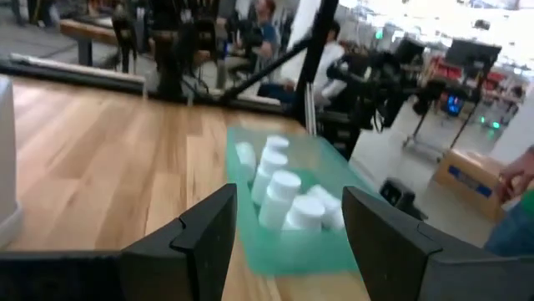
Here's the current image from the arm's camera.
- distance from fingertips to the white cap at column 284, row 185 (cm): 21
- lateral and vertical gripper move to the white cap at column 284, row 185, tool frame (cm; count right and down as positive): 1, 9
